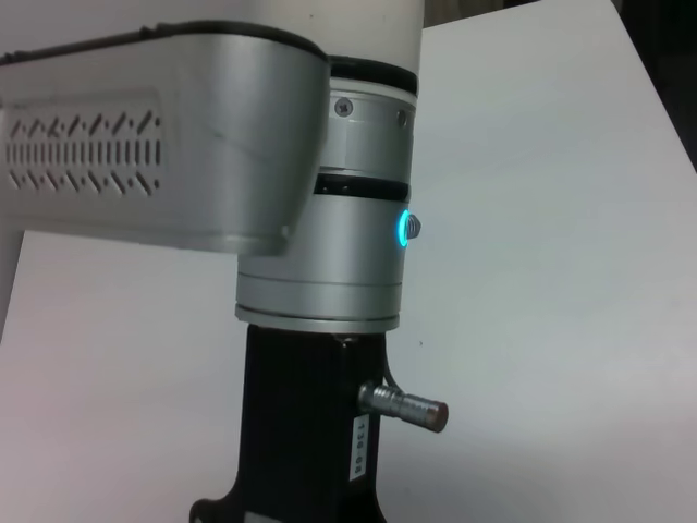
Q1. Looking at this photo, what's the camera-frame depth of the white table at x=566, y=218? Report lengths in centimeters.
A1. It's roughly 51.1 centimeters from the lens.

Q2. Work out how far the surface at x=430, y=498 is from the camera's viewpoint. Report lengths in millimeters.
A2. Estimated at 444 millimeters.

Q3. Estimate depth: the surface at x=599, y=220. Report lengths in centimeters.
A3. Its depth is about 50.7 centimeters.

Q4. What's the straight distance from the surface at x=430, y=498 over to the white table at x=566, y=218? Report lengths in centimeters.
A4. It comes to 23.1 centimeters.

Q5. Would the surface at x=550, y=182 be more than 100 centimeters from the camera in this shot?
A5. nope

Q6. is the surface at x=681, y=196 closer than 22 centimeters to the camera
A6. nope

